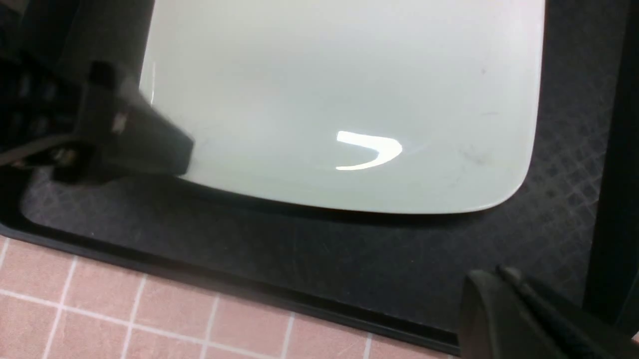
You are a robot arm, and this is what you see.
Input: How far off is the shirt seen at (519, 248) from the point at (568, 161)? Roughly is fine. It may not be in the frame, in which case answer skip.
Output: skip
Input: How far do you reckon the point at (479, 332) is from the plate seen at (339, 100)? Roughly is fine. It may not be in the frame, in which case answer skip.
Output: ~0.22 m
Input: Camera-to-point at (34, 112) range? Roughly is fine.
Output: ~0.18 m
Input: Find the pink checked cloth. Give the pixel, then the depth in m. It may not be in the frame, in which case answer skip.
Output: (100, 309), 0.29 m
